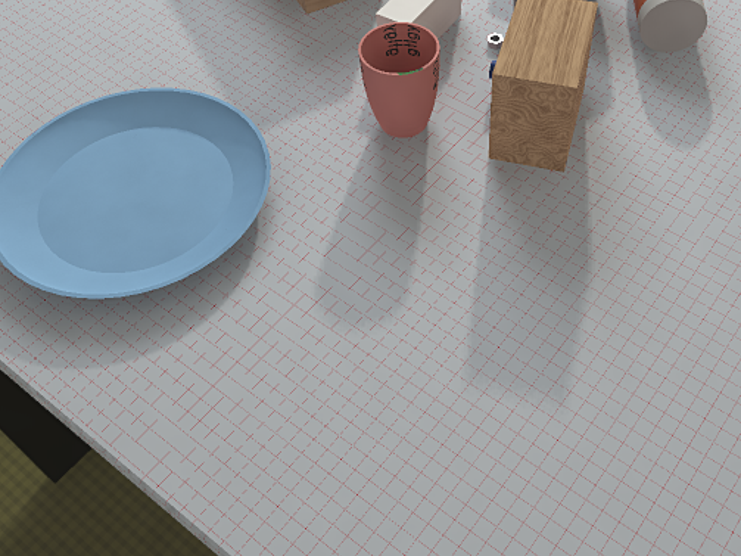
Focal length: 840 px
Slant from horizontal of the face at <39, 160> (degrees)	25 degrees
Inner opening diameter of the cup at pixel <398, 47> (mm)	57 mm
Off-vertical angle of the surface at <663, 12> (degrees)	1 degree
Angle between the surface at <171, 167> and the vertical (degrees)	90 degrees
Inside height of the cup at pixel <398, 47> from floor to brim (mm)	72 mm
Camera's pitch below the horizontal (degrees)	54 degrees
